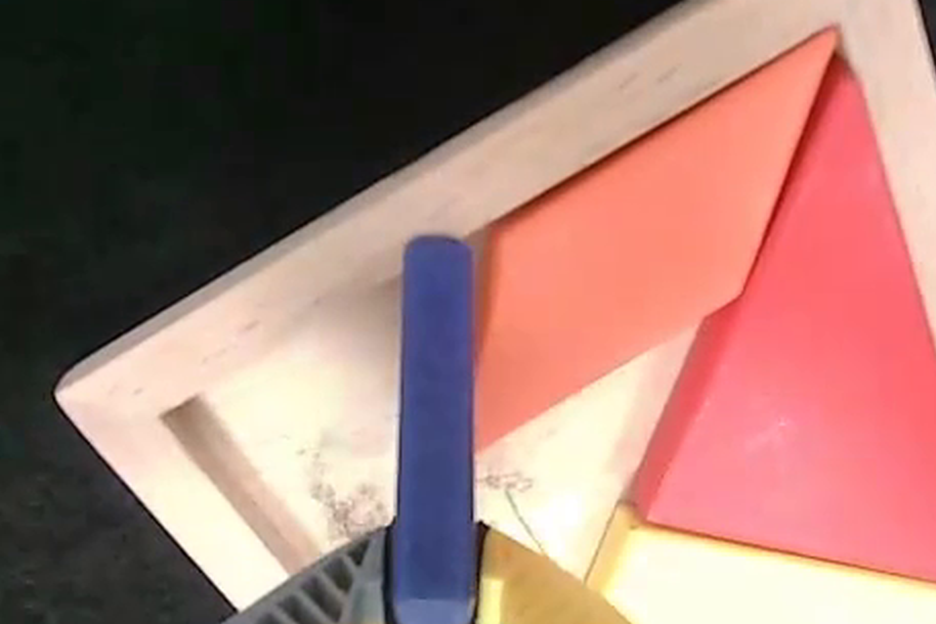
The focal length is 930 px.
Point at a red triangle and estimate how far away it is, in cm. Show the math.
Position in the image: (807, 436)
Endpoints: (671, 399), (927, 325)
Apparent size = √((927 - 671)² + (399 - 325)²) = 266 px
True size ≈ 3.8 cm
Depth = focal length × true size / apparent size = 930 × 3.8 / 266 = 13.3 cm
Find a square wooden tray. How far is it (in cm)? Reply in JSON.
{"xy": [244, 410], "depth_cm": 13.6}
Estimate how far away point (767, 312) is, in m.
0.132
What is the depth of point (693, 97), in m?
0.118
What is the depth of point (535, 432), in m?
0.143
